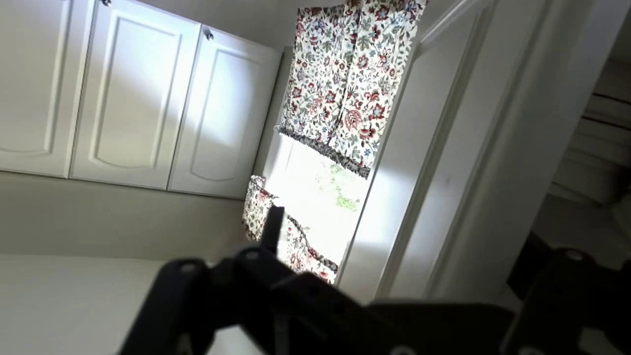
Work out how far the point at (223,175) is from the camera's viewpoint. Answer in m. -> 1.77m
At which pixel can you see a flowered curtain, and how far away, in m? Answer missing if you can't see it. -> (339,88), 1.15m
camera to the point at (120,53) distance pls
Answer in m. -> 1.46m
